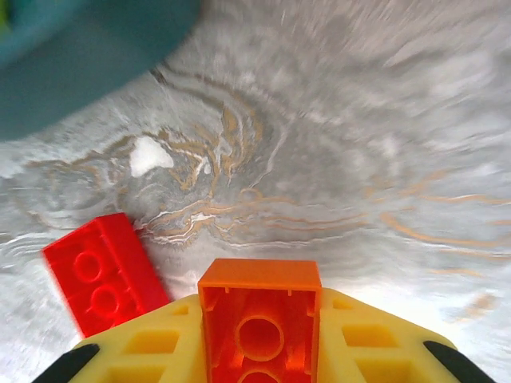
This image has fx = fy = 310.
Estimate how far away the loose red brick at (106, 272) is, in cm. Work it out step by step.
Physical span: about 3.7 cm
Edges: (63, 294), (146, 253)
Span in the image = sqrt((146 - 63)^2 + (294 - 253)^2) = 93 px
Depth = focal length * physical span / span in the image = 310 * 3.7 / 93 = 12.3 cm
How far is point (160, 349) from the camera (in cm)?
7.2
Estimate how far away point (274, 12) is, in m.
0.129
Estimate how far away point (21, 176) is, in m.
0.156
